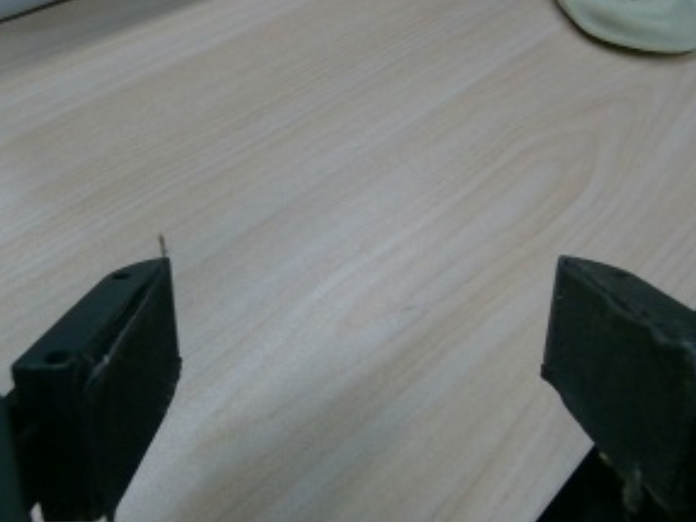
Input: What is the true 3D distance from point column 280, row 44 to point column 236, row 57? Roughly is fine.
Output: ~0.02 meters
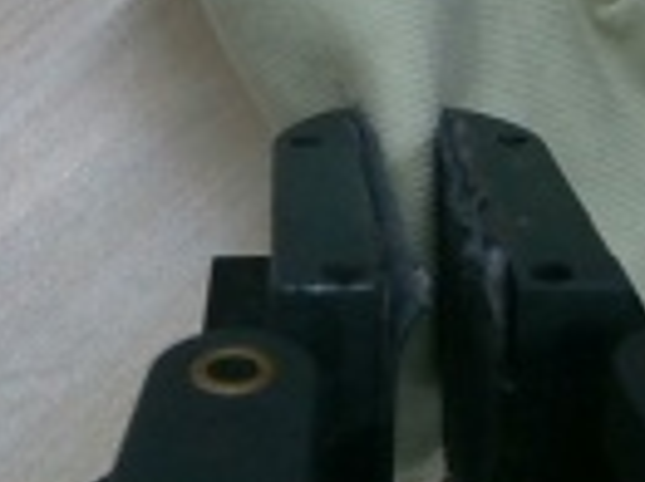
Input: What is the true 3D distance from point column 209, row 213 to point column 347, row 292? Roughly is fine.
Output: ~0.06 meters
